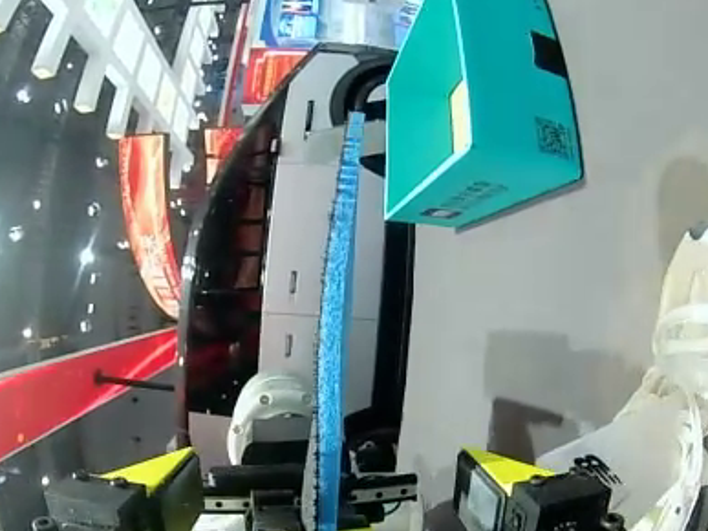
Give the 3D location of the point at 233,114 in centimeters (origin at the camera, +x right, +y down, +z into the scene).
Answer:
(-193.0, -254.2, 586.8)

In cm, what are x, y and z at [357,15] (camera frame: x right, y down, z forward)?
(12.3, -395.6, 520.7)

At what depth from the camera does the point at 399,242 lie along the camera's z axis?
2695mm

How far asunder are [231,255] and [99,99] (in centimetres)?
481.0

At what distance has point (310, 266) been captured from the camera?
8.514 ft

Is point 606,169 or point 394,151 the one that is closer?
point 606,169

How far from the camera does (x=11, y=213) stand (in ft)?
11.755

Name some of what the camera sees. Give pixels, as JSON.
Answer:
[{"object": "insole", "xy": [333, 354]}]

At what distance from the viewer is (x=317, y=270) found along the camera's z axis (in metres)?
2.599

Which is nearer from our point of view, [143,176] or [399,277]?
[399,277]

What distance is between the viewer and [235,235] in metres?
2.614

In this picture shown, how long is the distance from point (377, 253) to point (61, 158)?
4974mm

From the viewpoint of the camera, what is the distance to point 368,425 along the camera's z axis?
256.3cm

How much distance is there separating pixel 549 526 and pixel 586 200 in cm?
38.1

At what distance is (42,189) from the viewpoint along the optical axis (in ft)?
13.415

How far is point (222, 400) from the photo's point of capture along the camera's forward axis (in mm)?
2553

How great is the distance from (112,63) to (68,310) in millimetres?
4156

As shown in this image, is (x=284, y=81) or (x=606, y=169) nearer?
(x=606, y=169)
